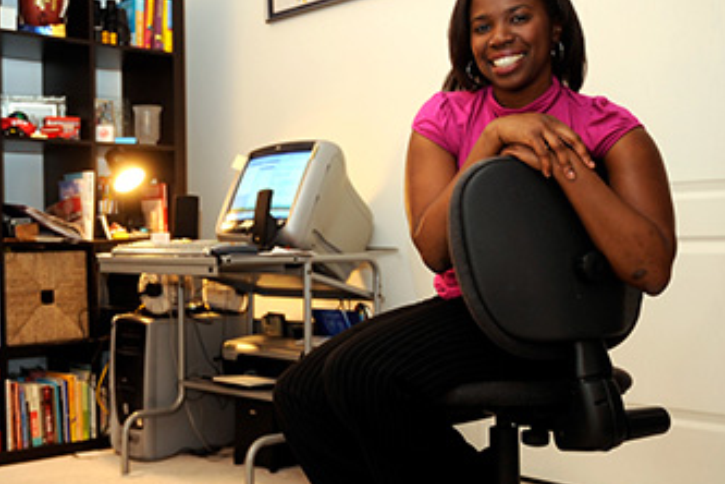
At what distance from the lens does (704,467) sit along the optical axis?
2.46m

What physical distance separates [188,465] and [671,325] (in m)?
1.55

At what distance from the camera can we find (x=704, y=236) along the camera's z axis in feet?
8.13

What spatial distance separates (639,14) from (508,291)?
5.09ft

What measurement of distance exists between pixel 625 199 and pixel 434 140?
1.12 ft

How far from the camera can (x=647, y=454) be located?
2.57 meters

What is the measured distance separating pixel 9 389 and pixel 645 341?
6.60ft

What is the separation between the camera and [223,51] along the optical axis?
3.89 m

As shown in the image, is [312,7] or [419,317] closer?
[419,317]

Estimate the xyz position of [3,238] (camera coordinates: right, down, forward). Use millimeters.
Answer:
(-1208, -11, 3173)

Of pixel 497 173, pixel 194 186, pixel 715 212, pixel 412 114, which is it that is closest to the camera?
pixel 497 173

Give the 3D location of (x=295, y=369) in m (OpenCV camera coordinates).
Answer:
(-0.11, 0.21, 1.58)

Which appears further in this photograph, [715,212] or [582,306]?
[715,212]

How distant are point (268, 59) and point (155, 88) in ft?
1.49

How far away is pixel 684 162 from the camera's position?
8.25 feet

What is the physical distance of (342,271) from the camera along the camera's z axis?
3.17 metres

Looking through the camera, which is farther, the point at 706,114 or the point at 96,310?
the point at 96,310

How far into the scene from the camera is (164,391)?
312 centimetres

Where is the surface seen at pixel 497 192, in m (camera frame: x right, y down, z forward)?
(0.18, -0.07, 1.32)

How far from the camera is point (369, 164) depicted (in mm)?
3288

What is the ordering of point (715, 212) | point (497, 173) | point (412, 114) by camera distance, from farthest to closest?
point (412, 114), point (715, 212), point (497, 173)

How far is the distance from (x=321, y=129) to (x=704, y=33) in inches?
55.9

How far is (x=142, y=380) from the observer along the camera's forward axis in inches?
121
